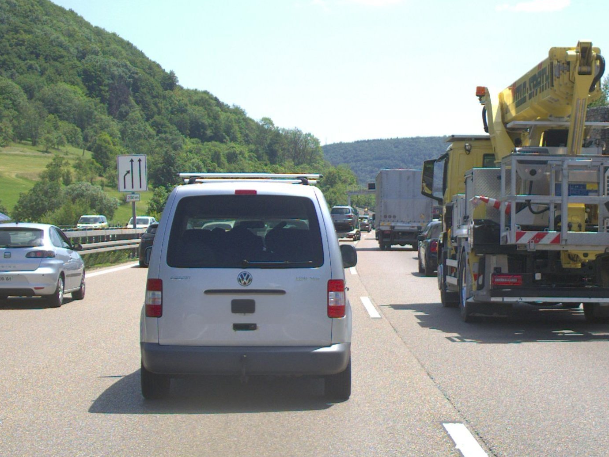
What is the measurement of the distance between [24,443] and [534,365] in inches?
273

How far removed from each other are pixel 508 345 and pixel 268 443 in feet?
27.1

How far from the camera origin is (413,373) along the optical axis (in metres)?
14.8

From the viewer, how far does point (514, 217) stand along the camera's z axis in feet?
69.4

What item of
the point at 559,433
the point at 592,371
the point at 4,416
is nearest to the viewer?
the point at 559,433

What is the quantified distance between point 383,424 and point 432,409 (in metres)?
0.99

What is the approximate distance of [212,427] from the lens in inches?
434

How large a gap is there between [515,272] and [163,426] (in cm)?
1033

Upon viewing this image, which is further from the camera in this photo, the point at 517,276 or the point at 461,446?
the point at 517,276

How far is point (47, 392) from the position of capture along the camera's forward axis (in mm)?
13133

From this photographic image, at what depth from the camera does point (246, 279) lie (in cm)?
1163

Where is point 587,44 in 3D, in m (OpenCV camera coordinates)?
(3.67, -2.36, 19.61)

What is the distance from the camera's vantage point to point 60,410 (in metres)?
11.9

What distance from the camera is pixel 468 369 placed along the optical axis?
15174 millimetres

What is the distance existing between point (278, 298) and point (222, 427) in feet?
3.81

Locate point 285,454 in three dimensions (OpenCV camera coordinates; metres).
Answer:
(-0.12, 1.45, 9.79)

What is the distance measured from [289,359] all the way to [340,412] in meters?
0.62

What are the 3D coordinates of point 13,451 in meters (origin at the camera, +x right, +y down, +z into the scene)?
(-1.89, 1.44, 9.82)

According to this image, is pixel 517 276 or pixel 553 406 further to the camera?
pixel 517 276

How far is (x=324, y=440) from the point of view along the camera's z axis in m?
10.2

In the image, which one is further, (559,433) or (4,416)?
(4,416)

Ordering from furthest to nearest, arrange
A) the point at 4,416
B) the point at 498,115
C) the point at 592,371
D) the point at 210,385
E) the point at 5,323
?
the point at 498,115 → the point at 5,323 → the point at 592,371 → the point at 210,385 → the point at 4,416

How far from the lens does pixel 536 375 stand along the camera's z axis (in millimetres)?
14573
